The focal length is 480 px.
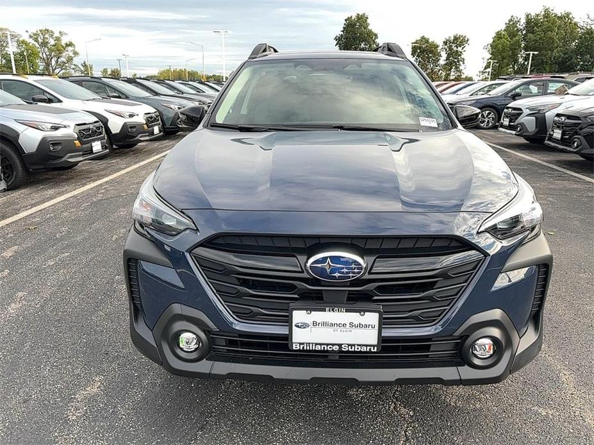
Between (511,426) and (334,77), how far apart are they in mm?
2361

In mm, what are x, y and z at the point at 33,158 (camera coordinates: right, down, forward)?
(-3547, -857, 6469)

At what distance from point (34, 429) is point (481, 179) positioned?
222 cm

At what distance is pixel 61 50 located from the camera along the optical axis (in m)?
70.8

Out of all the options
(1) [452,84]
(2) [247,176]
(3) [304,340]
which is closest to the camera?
(3) [304,340]

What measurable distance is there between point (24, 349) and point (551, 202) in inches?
221

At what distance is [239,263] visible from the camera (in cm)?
178

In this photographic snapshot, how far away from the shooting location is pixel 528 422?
83.5 inches

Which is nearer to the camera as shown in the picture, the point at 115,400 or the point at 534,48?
the point at 115,400

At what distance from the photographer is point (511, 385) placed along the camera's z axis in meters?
2.39

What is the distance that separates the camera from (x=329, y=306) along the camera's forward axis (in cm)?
177

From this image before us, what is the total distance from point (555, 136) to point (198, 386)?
7.59 m

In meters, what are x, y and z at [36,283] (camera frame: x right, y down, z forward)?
(-1.93, 0.45, 3.56)

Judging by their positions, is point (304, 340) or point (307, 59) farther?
point (307, 59)

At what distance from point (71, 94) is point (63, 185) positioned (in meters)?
3.42

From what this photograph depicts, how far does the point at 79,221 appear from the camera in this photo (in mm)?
5047

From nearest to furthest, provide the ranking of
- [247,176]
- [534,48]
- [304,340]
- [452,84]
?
[304,340], [247,176], [452,84], [534,48]

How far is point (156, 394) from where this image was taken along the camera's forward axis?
2.32m

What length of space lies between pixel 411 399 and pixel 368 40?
80.8 metres

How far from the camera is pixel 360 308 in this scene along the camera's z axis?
69.3 inches

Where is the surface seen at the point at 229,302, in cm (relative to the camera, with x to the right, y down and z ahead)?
(-26, 30, 183)

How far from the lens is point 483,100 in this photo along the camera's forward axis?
13.6 meters

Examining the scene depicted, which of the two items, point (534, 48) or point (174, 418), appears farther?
point (534, 48)
